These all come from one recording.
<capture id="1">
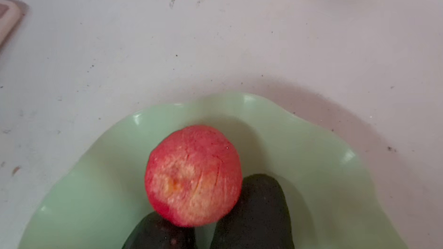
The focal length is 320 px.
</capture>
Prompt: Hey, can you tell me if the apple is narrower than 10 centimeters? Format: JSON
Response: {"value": true}

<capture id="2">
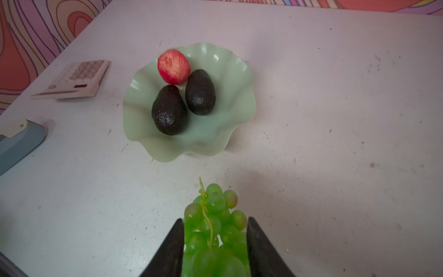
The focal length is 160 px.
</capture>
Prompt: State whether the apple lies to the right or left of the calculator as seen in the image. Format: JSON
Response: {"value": "right"}

